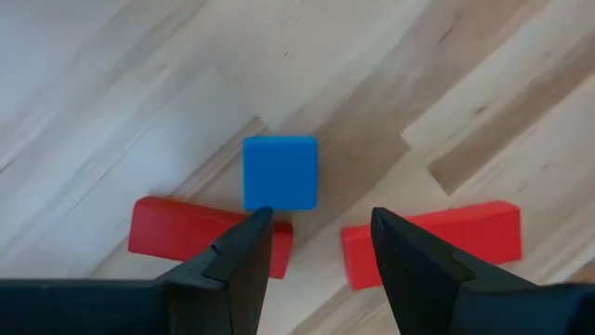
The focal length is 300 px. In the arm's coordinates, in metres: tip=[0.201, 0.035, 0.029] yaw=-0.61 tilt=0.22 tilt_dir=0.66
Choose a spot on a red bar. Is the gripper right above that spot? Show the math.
Red bar: pixel (177, 227)
Where the gripper would land: (319, 207)
Offset right in the picture ≈ -0.064 m
Offset up in the picture ≈ -0.011 m
Picture right, in the arm's axes = (cos(yaw), sin(yaw)) = (cos(-0.61), sin(-0.61)) = (0.820, -0.573)
Picture up, in the arm's axes = (-sin(yaw), cos(yaw)) = (0.573, 0.820)
Move = offset right · picture right + offset up · picture up = -0.064 · (0.820, -0.573) + (-0.011) · (0.573, 0.820) = (-0.059, 0.028) m
Goal = tip + move = (0.201, 0.035) + (-0.059, 0.028) = (0.142, 0.063) m
Length of the move = √((-0.059)² + 0.028²) = 0.065 m
Lined up (within 0.02 m)? 0.065 ≥ 0.02, so no
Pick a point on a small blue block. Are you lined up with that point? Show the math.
Small blue block: pixel (280, 156)
Where the gripper would land: (319, 207)
Offset right in the picture ≈ -0.017 m
Offset up in the picture ≈ 0.022 m
Picture right, in the arm's axes = (cos(yaw), sin(yaw)) = (cos(-0.61), sin(-0.61)) = (0.820, -0.573)
Picture up, in the arm's axes = (-sin(yaw), cos(yaw)) = (0.573, 0.820)
Move = offset right · picture right + offset up · picture up = -0.017 · (0.820, -0.573) + 0.022 · (0.573, 0.820) = (-0.001, 0.028) m
Goal = tip + move = (0.201, 0.035) + (-0.001, 0.028) = (0.200, 0.063) m
Length of the move = √((-0.001)² + 0.028²) = 0.028 m
Lined up (within 0.02 m)? 0.028 ≥ 0.02, so no
